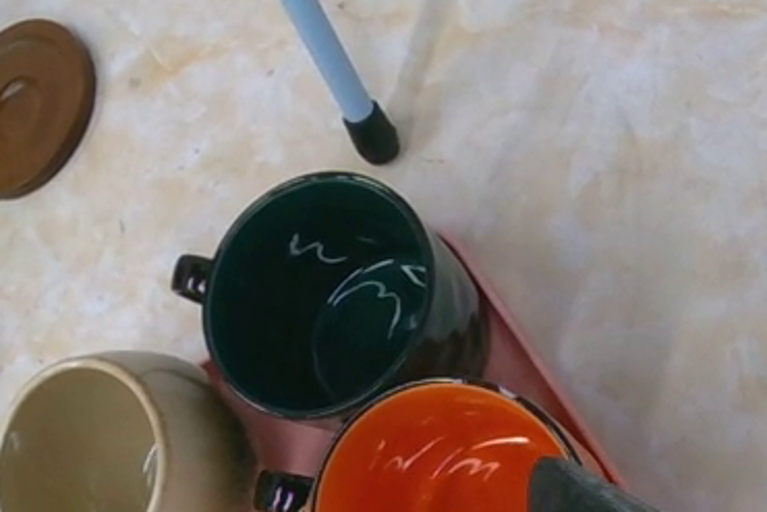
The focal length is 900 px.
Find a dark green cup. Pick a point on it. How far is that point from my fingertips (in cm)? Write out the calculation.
Where the fingertips would meet: pixel (258, 480), depth: about 14.9 cm
Dark green cup: pixel (334, 289), depth: about 38.6 cm
Ahead = object depth - fingertip depth = 38.6 - 14.9 = 23.7 cm
Right of the fingertips: about 2.6 cm
Down from the fingertips: about -4.9 cm
Distance = sqrt(ahead^2 + right^2 + down^2) = sqrt(23.7^2 + 2.6^2 + (-4.9)^2) = 24.3 cm
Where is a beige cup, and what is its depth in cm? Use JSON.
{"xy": [125, 465], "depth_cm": 38.2}
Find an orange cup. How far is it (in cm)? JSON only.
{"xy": [413, 500], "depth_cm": 33.9}
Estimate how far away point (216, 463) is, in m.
0.334
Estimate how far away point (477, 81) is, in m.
0.396
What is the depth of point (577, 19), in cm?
38.0
